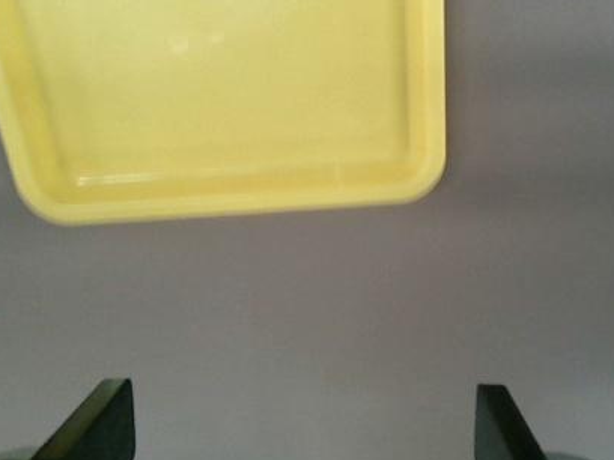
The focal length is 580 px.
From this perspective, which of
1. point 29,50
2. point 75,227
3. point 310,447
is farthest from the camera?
point 310,447

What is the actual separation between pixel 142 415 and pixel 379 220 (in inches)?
12.34

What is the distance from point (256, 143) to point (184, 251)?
0.393ft

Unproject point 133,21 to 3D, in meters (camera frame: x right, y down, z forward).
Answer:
(-0.131, -0.158, 0.437)

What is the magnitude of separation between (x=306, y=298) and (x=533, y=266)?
204 mm

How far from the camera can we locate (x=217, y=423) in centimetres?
60.2

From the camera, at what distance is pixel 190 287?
0.54 m

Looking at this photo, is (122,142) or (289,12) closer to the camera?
(289,12)

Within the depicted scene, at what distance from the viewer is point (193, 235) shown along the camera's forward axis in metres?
0.51

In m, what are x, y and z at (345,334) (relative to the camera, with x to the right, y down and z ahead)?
(0.036, 0.096, 0.548)

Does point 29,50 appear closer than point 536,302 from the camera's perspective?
Yes

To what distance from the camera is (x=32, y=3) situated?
43.5 centimetres

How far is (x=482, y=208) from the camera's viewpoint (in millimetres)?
486

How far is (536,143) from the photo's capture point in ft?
1.50

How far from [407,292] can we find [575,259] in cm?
15.2

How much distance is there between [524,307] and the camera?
0.53 m

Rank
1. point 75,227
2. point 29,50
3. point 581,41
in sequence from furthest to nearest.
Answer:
point 75,227, point 29,50, point 581,41

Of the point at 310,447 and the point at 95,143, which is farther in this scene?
the point at 310,447

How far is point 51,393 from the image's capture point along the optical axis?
596mm

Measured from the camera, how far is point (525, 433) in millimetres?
124

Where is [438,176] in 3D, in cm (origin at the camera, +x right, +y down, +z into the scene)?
(10.6, -4.3, 46.0)

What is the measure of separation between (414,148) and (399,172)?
2.3 centimetres

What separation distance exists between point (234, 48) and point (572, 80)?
26.5 cm
